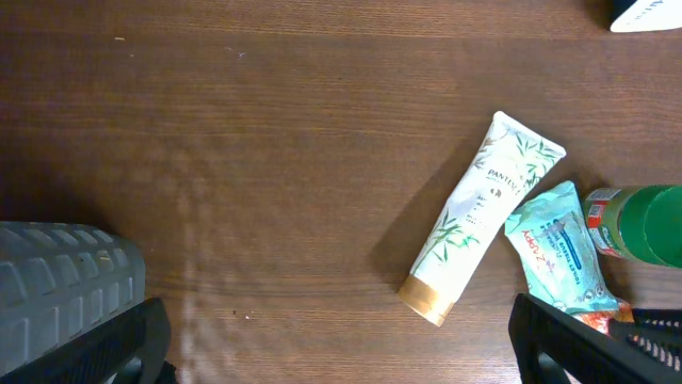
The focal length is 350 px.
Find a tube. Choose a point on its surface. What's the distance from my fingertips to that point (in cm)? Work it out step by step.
Where the fingertips would meet: pixel (338, 315), depth: about 9.5 cm
Tube: pixel (517, 156), depth: about 33.1 cm
Forward = object depth - fingertip depth = 33.1 - 9.5 = 23.6 cm
Right of the fingertips: about 16.9 cm
Down from the fingertips: about -6.9 cm
Straight-line distance = sqrt(forward^2 + right^2 + down^2) = sqrt(23.6^2 + 16.9^2 + (-6.9)^2) = 29.8 cm
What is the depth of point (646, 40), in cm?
36.2
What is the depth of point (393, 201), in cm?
35.4
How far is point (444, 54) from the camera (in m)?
0.360
